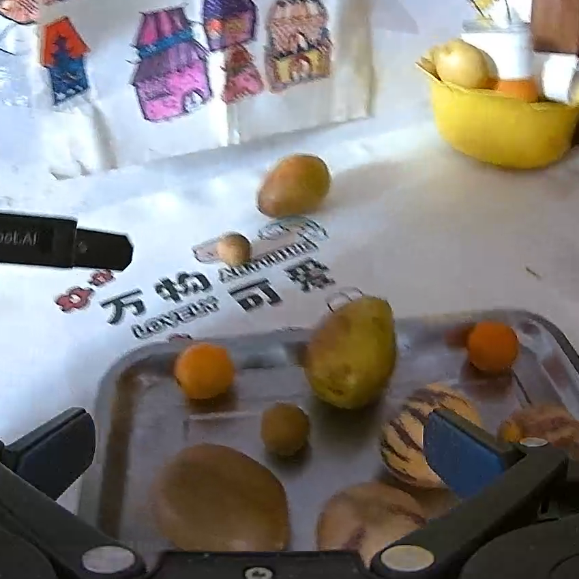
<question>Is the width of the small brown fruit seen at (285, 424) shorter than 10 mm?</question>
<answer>No</answer>
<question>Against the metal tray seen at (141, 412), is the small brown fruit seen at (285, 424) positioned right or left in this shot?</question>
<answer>Right</answer>
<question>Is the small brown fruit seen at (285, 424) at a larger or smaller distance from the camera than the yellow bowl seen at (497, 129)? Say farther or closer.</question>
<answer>Closer</answer>
